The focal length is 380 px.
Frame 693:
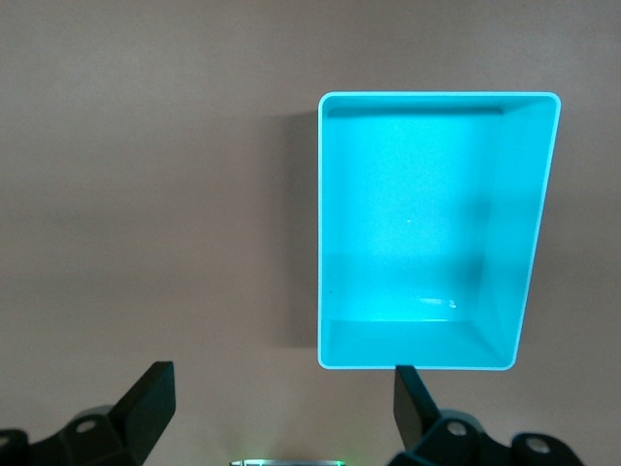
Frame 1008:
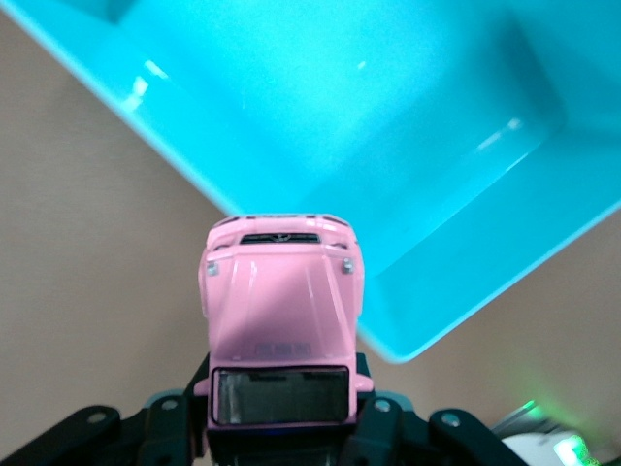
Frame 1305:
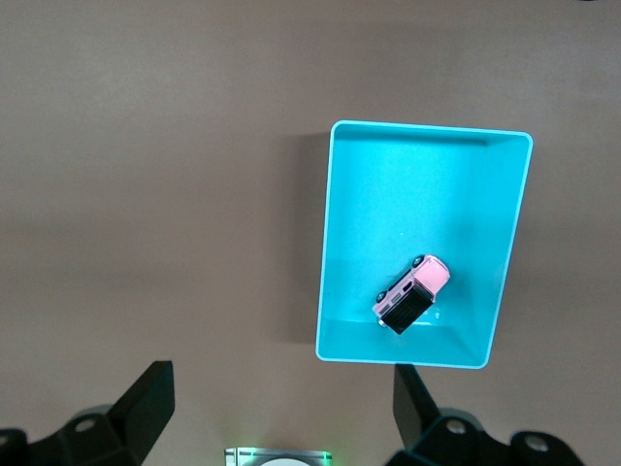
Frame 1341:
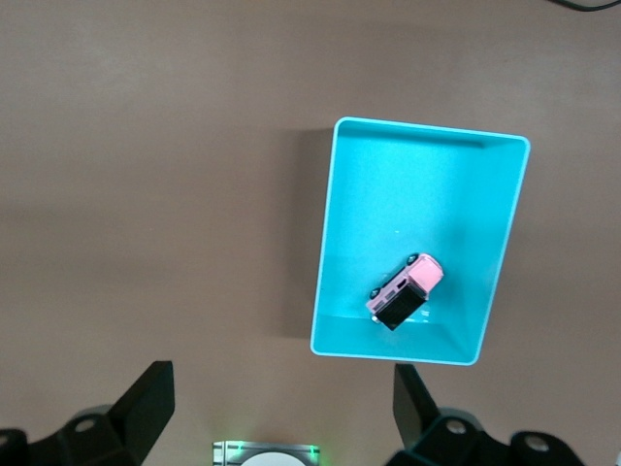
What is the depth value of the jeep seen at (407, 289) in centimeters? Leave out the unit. 54.3
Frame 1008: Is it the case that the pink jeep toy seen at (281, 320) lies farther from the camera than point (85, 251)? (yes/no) no
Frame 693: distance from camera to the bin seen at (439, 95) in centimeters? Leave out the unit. 35.7
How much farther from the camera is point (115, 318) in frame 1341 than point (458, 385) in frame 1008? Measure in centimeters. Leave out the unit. 21.2
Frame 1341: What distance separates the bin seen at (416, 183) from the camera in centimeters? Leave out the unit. 55.6
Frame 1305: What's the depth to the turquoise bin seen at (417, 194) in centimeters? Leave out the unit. 55.1
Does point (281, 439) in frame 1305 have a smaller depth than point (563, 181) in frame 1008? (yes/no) no
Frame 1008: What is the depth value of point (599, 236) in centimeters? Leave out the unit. 33.3
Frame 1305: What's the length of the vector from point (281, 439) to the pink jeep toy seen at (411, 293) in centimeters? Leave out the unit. 36.4
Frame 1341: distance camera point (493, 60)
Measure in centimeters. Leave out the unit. 51.6
